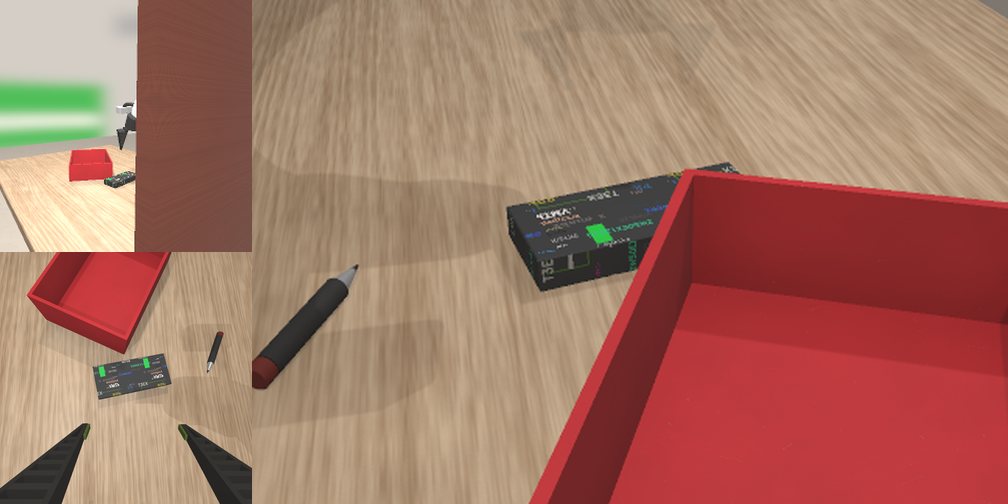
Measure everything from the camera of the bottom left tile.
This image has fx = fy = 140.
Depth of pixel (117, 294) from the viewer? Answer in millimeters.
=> 332 mm
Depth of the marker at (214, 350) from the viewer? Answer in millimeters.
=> 314 mm
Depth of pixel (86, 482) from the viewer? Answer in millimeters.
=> 259 mm
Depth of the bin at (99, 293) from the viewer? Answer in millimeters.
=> 329 mm
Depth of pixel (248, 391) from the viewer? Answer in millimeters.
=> 316 mm
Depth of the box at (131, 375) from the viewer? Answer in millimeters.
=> 280 mm
